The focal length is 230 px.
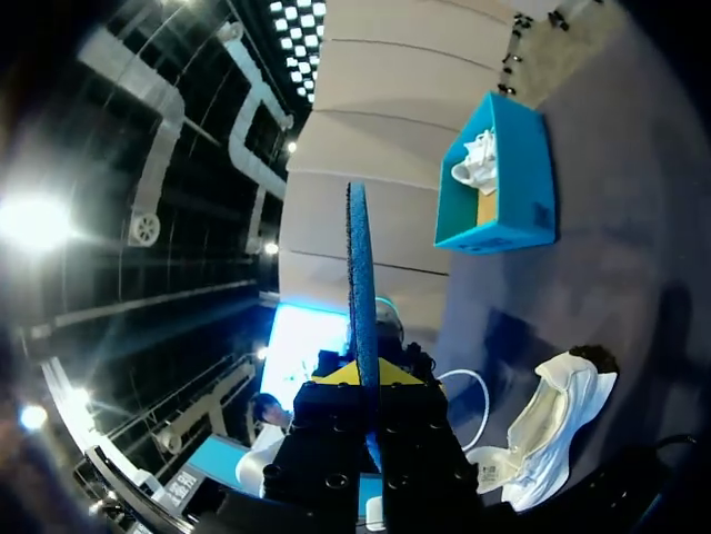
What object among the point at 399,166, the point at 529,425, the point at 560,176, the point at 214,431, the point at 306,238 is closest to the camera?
the point at 529,425

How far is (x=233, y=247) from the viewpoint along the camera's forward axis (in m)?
4.599

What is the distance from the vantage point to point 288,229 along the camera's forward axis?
1.888 m

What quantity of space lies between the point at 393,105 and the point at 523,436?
2361 millimetres

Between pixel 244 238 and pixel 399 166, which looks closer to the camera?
pixel 399 166

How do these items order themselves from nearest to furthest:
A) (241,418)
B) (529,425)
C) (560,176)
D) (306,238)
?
(529,425) < (560,176) < (306,238) < (241,418)

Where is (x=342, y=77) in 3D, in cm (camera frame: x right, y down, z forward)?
(-26.7, -180.7, 158.3)

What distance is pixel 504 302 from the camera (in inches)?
19.14

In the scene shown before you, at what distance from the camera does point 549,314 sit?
32.3cm

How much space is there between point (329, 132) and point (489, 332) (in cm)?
198.8

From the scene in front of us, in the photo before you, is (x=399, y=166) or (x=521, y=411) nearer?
(x=521, y=411)

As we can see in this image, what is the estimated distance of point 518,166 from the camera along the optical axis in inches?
12.67

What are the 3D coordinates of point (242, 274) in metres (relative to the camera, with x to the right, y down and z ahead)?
(-3.137, 0.014, 5.085)

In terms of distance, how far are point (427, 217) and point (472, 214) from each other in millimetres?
1158

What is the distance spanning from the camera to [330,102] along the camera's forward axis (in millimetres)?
1775

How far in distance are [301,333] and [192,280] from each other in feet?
10.885

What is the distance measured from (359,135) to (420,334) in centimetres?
186.7

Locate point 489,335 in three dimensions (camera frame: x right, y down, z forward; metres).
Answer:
(0.299, 0.157, 0.527)

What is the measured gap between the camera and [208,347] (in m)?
3.891

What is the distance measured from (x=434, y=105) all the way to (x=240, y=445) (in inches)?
164.69

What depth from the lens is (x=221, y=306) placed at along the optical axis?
442.5cm

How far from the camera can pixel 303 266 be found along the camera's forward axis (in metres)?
1.968

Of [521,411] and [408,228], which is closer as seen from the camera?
[521,411]
